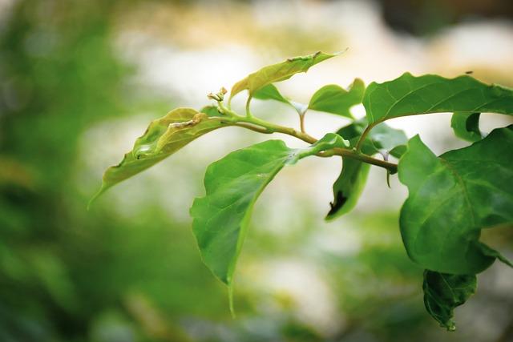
length (the curled leaf located at x=160, y=142): 74 mm
the plant stem located at x=300, y=135 estimated length: 93 mm
the curled leaf located at x=160, y=142 range from camera: 375 mm
